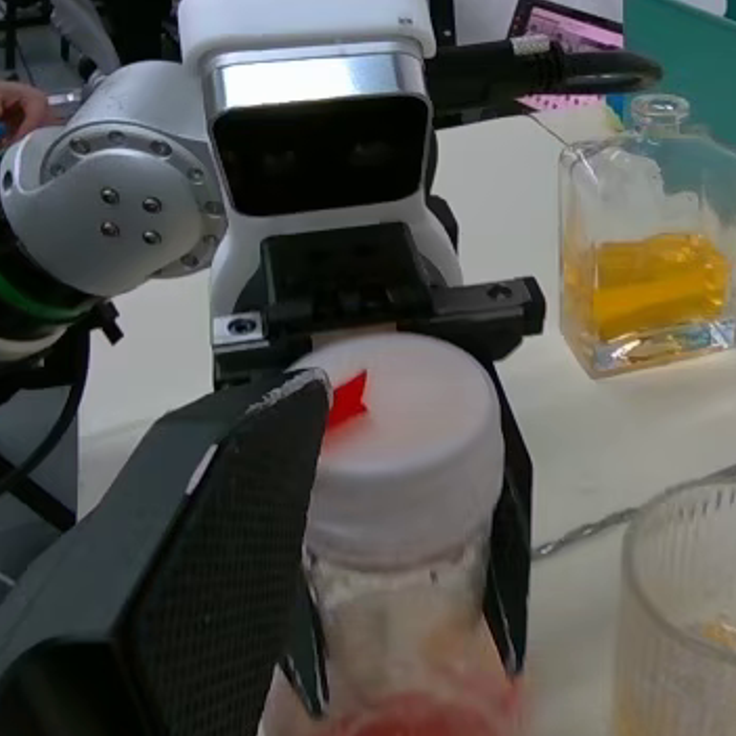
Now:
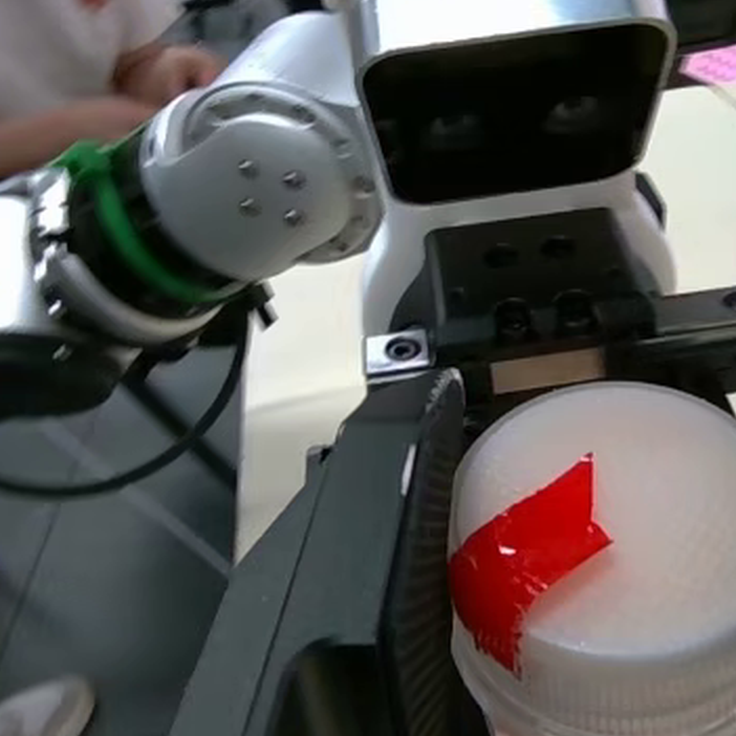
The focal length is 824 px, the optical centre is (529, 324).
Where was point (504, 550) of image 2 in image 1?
moved
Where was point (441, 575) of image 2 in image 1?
on the gripper
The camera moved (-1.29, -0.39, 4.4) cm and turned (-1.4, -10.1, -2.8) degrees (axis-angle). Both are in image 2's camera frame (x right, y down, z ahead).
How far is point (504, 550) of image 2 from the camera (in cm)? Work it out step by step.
In image 1: it moved, so can't triangulate
Estimated depth ~ 7.8 cm
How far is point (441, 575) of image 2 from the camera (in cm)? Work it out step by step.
In image 1: it moves with the camera, so can't triangulate
Estimated depth ~ 7.8 cm
